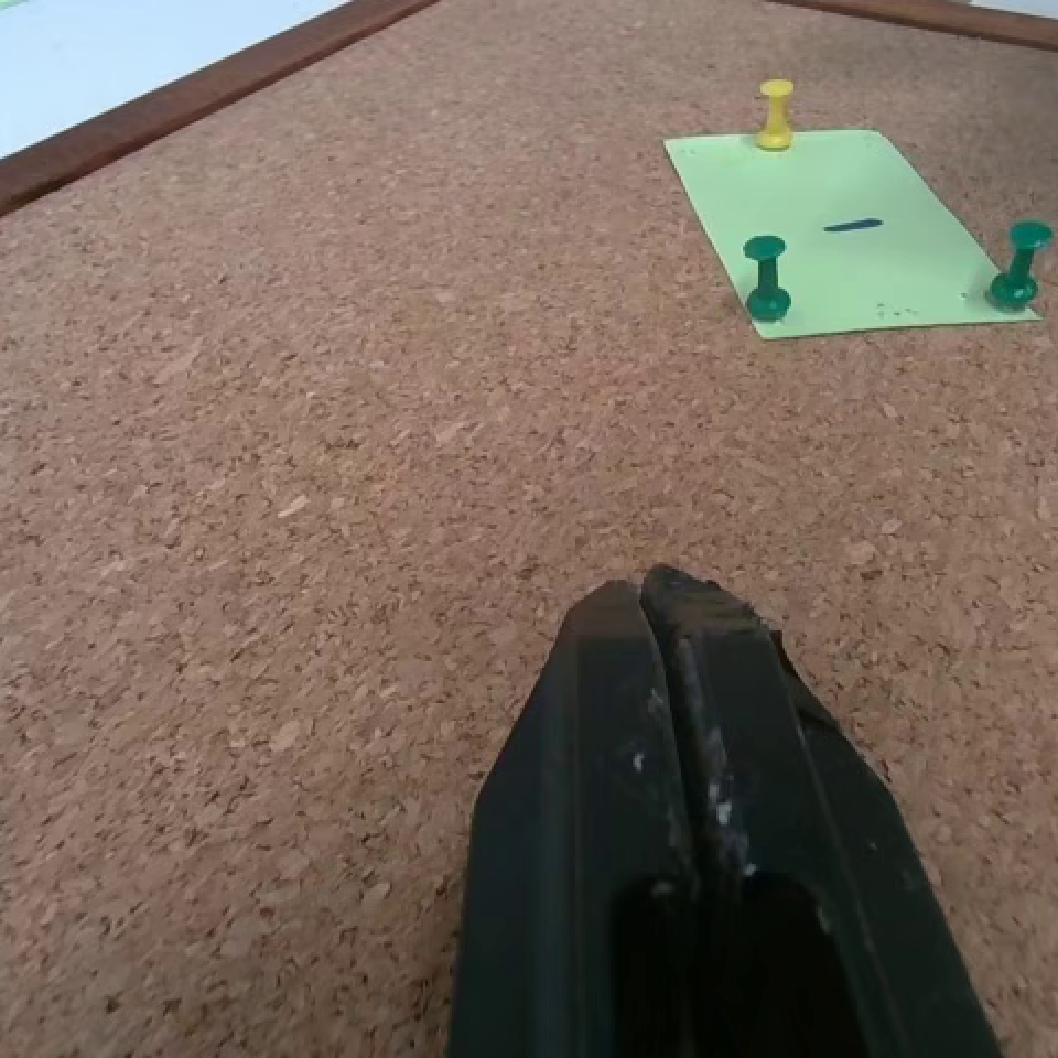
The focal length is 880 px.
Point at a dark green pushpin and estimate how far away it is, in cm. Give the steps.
Location: (1012, 287)
Edges: (1006, 310), (1037, 223)
Apparent size = √((1037 − 1006)² + (310 − 223)²) = 92 px
Real size ≈ 1.5 cm
Depth = focal length × real size / apparent size = 880 × 1.5 / 92 = 14.3 cm
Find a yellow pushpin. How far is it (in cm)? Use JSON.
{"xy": [774, 137], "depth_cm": 19.1}
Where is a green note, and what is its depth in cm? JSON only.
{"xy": [911, 270], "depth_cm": 16.0}
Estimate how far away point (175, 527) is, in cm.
11.9
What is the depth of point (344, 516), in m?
0.12
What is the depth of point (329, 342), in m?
0.15
